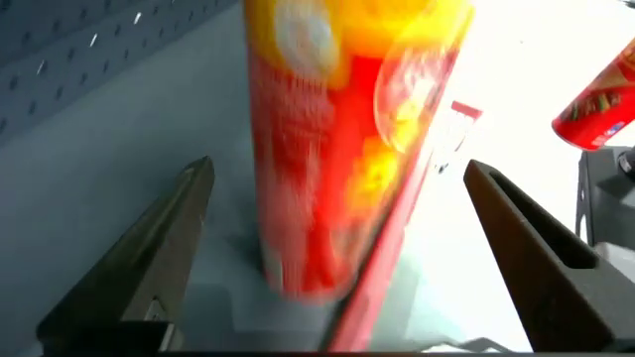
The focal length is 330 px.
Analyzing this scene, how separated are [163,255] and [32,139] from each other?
27.5 cm

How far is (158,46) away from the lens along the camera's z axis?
36.3cm

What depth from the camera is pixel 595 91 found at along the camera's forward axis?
362 millimetres

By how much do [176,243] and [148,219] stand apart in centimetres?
1.0

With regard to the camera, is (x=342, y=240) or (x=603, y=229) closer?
(x=342, y=240)

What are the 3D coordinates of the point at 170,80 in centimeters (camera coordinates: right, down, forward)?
(-15.3, -10.9, 33.6)

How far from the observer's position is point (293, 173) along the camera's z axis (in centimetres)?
12.5

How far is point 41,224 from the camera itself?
22.5 centimetres

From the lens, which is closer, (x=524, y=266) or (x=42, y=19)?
(x=524, y=266)

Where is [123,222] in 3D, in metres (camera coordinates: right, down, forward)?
(-0.138, 0.027, 0.231)

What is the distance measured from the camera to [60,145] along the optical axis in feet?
0.88

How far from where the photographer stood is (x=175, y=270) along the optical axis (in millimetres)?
91

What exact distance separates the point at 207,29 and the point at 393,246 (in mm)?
353

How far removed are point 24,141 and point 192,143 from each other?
133 millimetres

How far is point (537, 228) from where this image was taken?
9.4 cm

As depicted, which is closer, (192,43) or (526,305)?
(526,305)

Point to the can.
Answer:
(327,149)

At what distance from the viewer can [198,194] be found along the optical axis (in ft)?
0.36
